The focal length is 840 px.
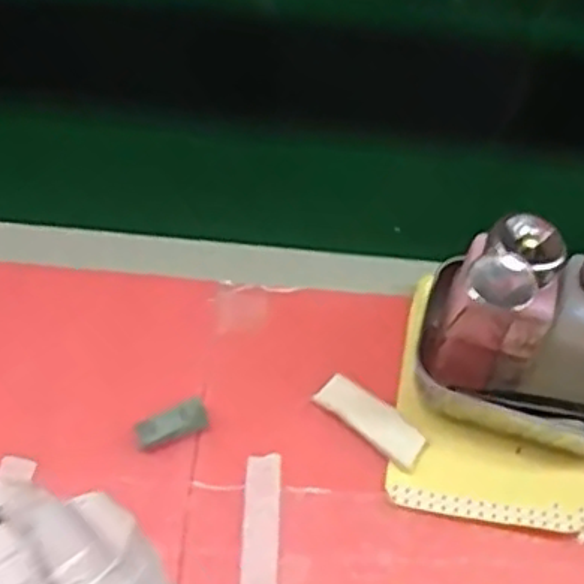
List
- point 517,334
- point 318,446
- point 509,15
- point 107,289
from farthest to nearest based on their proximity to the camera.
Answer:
point 509,15
point 107,289
point 318,446
point 517,334

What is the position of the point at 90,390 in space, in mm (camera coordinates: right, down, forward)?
(-121, 59, 512)

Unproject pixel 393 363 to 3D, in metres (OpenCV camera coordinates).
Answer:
(0.064, 0.045, 0.531)

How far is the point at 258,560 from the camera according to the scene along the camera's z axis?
17.87 inches

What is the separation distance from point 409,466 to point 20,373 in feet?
0.789

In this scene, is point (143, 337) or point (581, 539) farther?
point (143, 337)

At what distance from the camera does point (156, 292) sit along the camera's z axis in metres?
0.558

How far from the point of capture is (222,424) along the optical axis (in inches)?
19.94

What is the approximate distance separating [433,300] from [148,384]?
0.182m

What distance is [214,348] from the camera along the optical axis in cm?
53.5

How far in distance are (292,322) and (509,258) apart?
0.168 metres

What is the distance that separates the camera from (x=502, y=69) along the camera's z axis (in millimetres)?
996

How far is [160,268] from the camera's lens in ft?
1.878

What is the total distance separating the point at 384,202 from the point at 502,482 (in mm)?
652

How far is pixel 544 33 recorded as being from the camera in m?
0.953

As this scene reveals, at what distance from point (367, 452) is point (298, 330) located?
93mm

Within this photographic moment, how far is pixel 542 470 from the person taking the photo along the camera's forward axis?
0.492 m

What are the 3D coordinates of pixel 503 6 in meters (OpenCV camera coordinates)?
(0.245, -0.331, 0.950)

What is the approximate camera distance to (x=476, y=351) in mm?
470

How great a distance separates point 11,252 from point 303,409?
23.2 centimetres

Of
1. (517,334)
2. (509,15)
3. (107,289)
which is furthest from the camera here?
(509,15)

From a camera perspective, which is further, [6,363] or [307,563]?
[6,363]

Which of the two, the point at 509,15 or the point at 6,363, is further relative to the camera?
the point at 509,15
